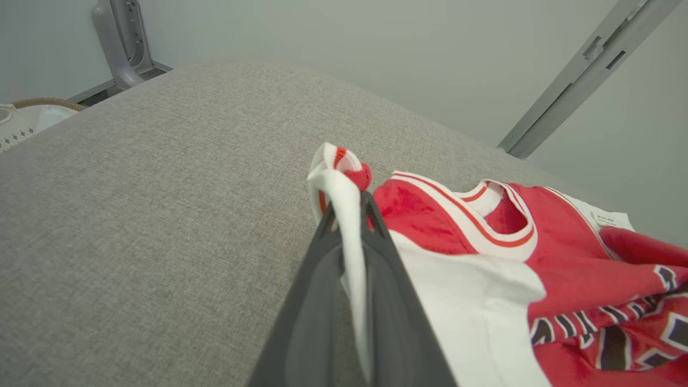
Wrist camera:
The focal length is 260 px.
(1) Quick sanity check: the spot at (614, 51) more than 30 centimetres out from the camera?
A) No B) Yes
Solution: B)
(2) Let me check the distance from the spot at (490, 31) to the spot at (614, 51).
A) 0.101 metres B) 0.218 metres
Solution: B)
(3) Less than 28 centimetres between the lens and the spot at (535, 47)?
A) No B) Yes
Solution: A)
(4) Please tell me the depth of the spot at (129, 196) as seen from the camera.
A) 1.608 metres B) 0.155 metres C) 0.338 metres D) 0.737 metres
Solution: B)
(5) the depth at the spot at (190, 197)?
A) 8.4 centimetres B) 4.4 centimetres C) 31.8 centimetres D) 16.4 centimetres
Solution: D)
